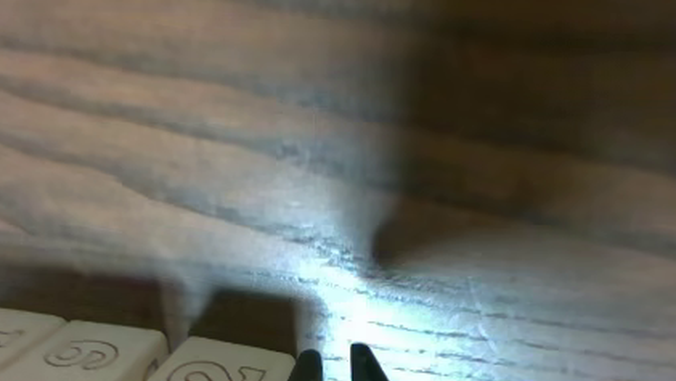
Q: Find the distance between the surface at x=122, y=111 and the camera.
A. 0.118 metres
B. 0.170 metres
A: A. 0.118 metres
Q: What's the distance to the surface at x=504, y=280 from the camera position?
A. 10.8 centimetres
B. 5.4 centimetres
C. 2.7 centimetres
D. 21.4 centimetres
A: A. 10.8 centimetres
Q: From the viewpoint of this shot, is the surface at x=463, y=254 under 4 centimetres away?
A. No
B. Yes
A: A. No
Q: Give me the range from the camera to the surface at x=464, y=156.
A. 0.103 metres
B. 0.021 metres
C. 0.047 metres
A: A. 0.103 metres
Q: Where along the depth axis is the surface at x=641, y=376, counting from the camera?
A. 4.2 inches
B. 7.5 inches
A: A. 4.2 inches
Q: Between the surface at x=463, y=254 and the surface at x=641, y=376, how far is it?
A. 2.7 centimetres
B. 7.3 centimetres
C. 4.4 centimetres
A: C. 4.4 centimetres
